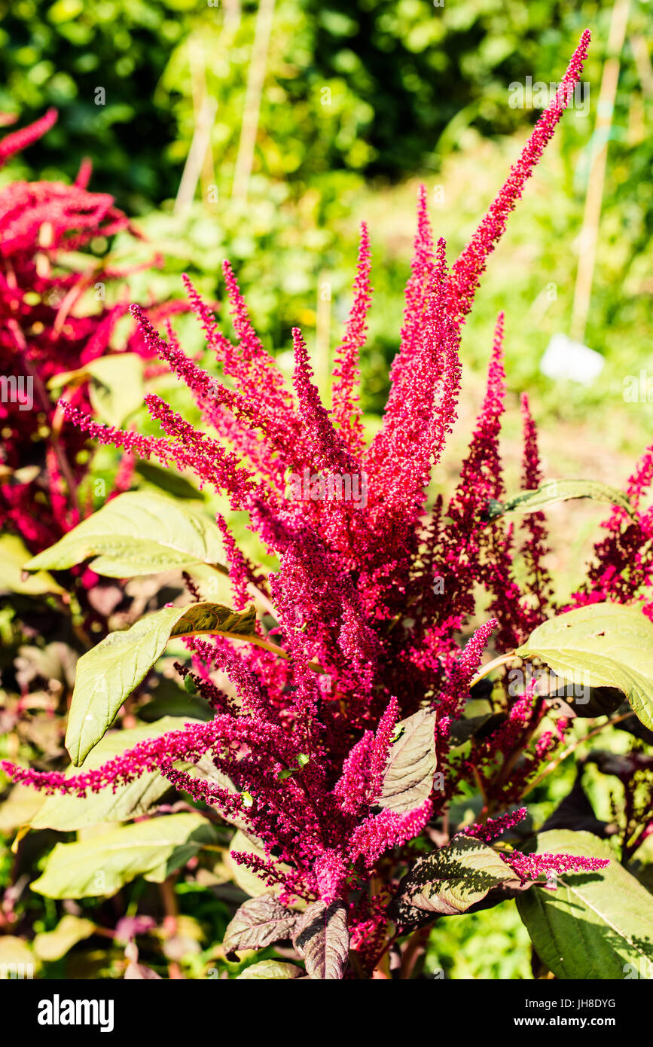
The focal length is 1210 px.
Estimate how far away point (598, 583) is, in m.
0.942
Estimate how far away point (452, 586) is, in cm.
87.9
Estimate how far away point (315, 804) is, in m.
0.802
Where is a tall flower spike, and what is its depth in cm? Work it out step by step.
Position in the image: (514, 187)
Edges: (459, 314), (589, 32)
Apparent span = √((589 − 459)² + (314 − 32)²) = 311 px
Actual span ≈ 20.1 cm
Distance from the camera = focal length × actual span ÷ apparent span = 1210 × 20.1 ÷ 311 = 78.2 cm
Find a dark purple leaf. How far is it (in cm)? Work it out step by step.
Position in the image: (410, 764)
Edges: (398, 811), (426, 709)
Apparent span = √((426 − 398)² + (811 − 709)²) = 106 px
Actual span ≈ 7.1 cm
Distance from the camera = focal length × actual span ÷ apparent span = 1210 × 7.1 ÷ 106 = 81.0 cm
